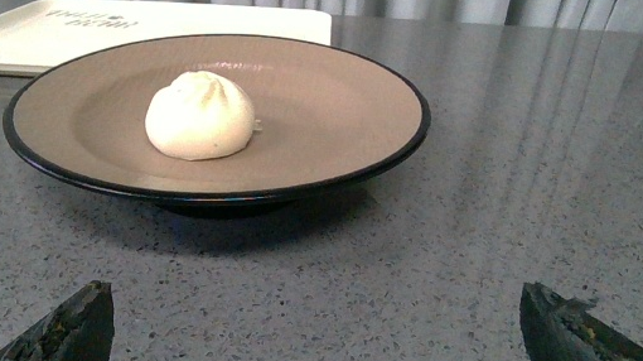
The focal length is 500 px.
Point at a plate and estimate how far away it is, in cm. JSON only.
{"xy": [342, 118], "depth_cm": 29.7}
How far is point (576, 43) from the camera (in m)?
0.564
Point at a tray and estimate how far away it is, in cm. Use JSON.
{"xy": [39, 35], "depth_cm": 55.5}
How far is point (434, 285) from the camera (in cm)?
21.6
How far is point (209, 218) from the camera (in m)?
0.256
